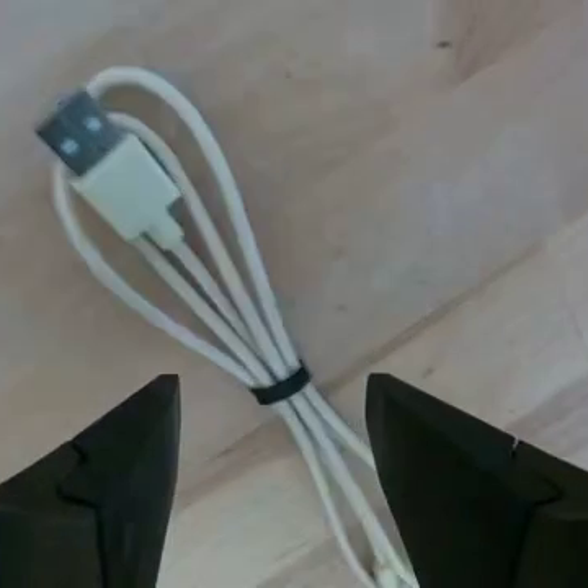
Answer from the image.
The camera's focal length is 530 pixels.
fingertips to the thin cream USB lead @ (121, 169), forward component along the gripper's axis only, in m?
0.011 meters
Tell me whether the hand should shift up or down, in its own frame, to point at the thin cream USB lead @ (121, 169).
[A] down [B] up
B
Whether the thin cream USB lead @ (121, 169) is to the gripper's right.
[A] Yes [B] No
B
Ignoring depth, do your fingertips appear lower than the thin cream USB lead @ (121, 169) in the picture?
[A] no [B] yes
B
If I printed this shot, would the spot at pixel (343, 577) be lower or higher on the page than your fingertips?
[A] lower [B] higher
A
